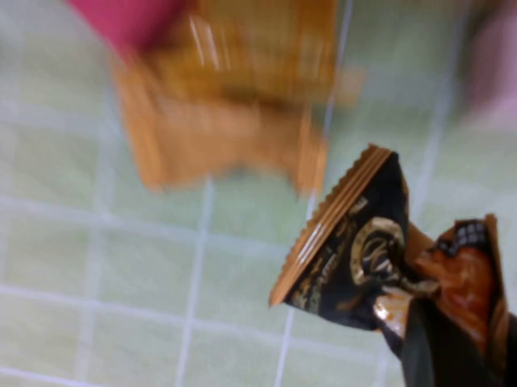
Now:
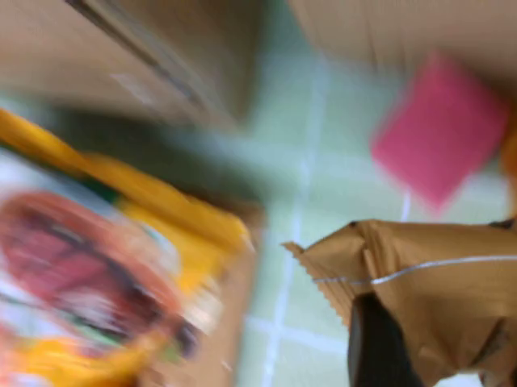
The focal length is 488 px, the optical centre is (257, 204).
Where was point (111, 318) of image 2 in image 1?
out of view
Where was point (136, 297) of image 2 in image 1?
out of view
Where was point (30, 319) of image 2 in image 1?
out of view
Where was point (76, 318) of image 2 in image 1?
out of view
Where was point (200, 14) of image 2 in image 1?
out of view
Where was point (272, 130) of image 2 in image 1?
out of view
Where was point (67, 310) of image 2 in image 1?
out of view
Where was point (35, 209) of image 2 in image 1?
out of view
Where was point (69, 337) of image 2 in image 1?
out of view
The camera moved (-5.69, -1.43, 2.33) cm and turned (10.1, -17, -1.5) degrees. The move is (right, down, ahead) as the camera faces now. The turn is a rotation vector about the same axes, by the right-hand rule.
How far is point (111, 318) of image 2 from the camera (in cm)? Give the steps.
Match in image 1: out of view, so can't triangulate
Estimated depth ≈ 20.8 cm
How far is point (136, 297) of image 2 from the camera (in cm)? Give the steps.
Match in image 1: out of view, so can't triangulate
Estimated depth ≈ 21.1 cm
